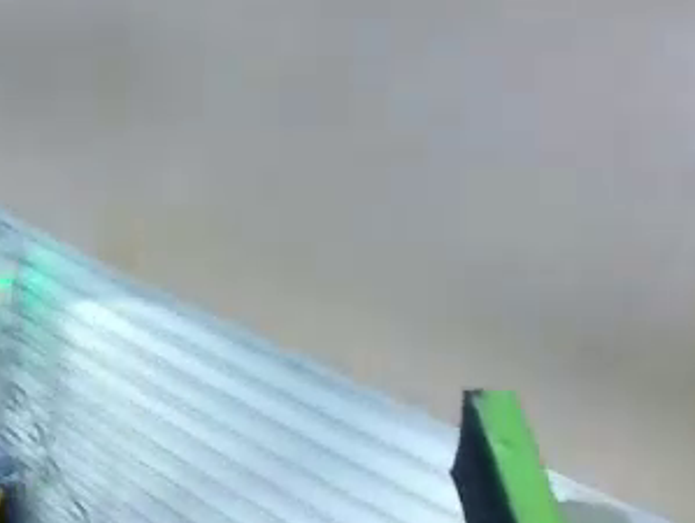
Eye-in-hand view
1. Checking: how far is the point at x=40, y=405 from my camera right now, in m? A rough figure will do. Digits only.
0.87
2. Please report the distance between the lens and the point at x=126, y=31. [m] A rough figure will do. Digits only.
0.54
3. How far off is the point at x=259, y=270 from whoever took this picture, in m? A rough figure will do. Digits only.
0.52
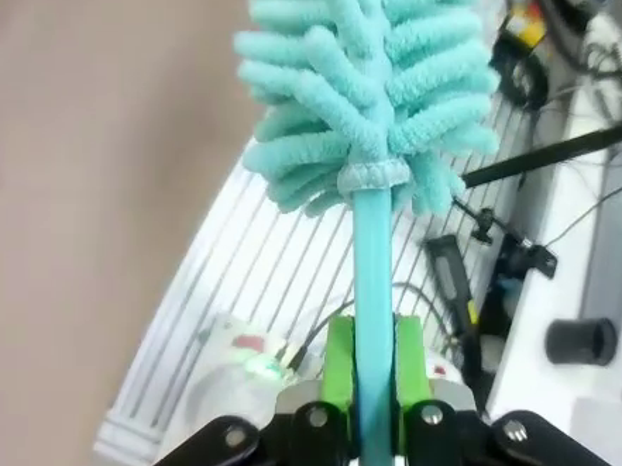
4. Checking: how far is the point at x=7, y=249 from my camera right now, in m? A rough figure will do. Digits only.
0.44
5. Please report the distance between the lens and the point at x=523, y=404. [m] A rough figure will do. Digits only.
0.75
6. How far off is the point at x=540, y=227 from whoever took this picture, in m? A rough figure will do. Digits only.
0.83
